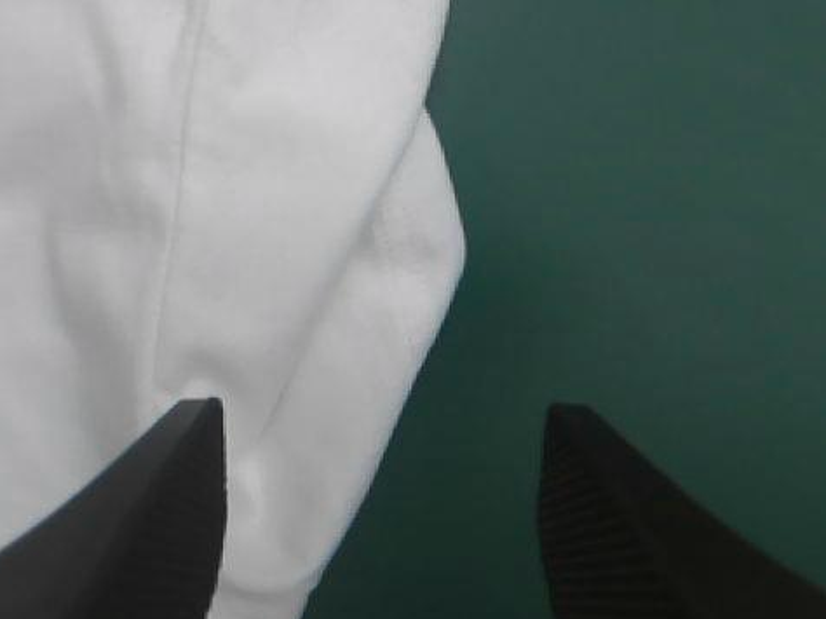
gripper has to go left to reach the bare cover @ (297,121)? Yes.
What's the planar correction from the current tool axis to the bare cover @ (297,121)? 20 mm to the left, 27 mm up.
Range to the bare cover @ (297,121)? Around 203 mm.
